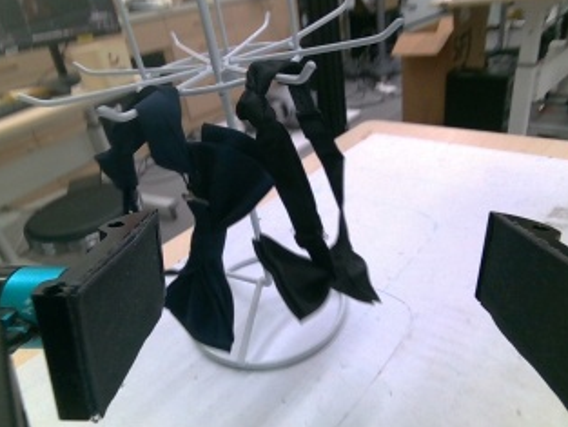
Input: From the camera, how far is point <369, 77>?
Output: 3.46 metres
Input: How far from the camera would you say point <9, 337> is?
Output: 0.07 metres
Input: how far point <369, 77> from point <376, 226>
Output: 3.33 metres
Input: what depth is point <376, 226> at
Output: 0.43 metres
